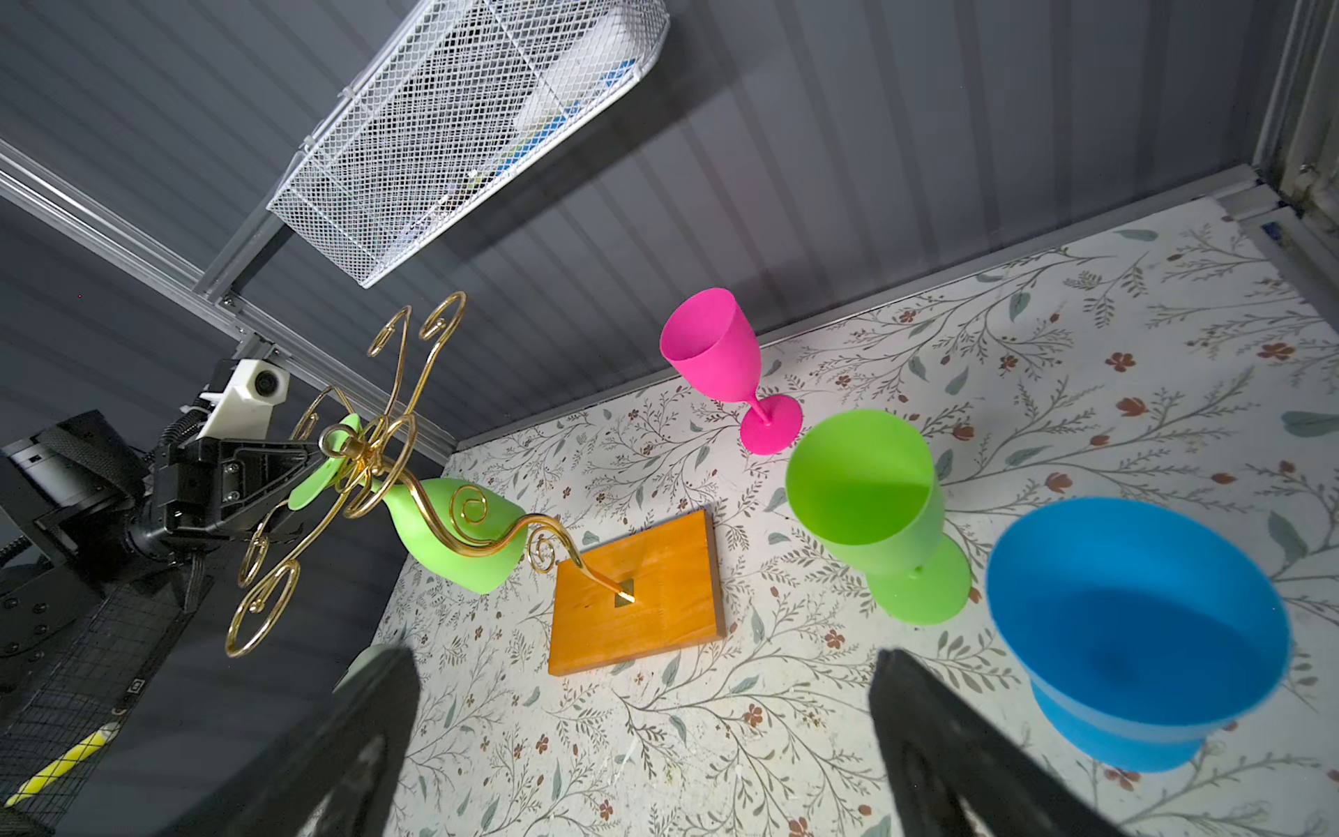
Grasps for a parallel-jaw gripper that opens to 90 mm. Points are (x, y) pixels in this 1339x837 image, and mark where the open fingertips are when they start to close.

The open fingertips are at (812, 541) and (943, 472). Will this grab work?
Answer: Yes

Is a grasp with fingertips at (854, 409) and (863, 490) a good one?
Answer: Yes

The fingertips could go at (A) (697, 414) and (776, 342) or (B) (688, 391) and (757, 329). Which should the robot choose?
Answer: B

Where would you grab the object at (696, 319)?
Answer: [[694, 398], [764, 339]]

